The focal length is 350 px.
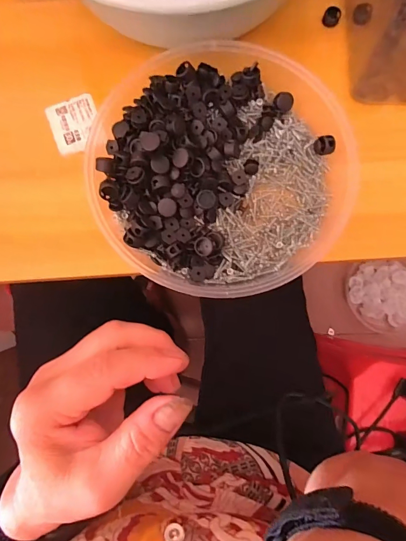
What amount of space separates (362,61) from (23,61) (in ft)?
1.22

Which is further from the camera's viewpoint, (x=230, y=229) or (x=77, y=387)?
(x=230, y=229)

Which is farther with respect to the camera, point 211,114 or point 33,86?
point 33,86

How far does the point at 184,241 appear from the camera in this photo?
314 mm

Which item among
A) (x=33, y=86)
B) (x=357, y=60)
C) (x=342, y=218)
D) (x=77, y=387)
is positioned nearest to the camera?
(x=77, y=387)

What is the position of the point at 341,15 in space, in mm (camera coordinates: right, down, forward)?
(144, -264, 367)

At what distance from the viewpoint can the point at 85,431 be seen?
0.562 feet

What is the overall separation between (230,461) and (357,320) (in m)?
0.60

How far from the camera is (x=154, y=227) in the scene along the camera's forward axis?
309 millimetres

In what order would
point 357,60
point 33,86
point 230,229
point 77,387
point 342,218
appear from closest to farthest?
1. point 77,387
2. point 342,218
3. point 230,229
4. point 357,60
5. point 33,86

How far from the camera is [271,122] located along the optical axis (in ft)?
1.09

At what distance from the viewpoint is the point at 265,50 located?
32.0cm

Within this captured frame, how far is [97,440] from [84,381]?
0.03 m

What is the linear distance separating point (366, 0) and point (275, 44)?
95 millimetres

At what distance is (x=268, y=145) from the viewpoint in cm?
33.1

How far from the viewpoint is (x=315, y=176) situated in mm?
328

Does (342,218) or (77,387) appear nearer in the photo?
(77,387)

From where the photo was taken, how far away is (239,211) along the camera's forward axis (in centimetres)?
32.4

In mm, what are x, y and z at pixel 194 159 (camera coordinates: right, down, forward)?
(-8, -97, 306)

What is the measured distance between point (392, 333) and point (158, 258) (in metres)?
0.68

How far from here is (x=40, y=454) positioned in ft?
0.53

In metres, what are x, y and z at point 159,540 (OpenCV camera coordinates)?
(-0.025, 0.157, 0.204)

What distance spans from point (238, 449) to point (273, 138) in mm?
288
